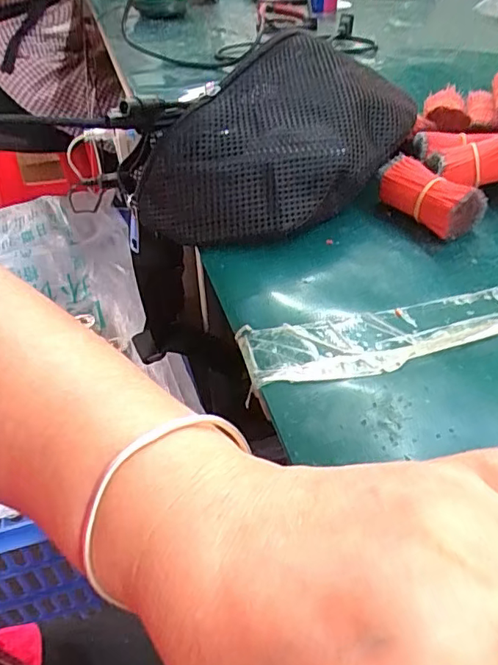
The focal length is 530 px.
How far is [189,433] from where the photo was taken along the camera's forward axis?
0.600 ft

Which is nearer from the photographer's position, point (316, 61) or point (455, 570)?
point (455, 570)

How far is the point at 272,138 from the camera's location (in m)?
0.364

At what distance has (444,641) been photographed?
0.362 feet

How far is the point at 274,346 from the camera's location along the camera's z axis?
295mm

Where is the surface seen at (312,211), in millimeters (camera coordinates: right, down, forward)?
(43, -82, 364)

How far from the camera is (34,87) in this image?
106.1 centimetres

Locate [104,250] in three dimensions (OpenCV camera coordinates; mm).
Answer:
(-231, -131, 857)

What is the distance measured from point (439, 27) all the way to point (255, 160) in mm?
956

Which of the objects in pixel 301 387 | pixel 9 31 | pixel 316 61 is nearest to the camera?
pixel 301 387

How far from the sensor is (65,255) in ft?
2.714

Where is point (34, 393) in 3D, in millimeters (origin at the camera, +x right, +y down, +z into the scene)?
(-79, 23, 198)

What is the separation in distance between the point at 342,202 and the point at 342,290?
81 millimetres

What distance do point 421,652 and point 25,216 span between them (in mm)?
915

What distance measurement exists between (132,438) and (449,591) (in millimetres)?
104

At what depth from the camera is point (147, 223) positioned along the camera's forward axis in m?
0.387

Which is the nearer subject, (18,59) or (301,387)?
(301,387)

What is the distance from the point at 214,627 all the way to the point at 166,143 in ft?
0.987

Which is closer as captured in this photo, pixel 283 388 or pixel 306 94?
pixel 283 388

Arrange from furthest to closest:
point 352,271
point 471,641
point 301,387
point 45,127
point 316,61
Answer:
point 45,127 > point 316,61 > point 352,271 > point 301,387 > point 471,641

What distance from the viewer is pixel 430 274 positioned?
34.6 centimetres

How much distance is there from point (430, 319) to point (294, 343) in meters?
0.082

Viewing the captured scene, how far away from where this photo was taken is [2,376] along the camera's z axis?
8.12 inches
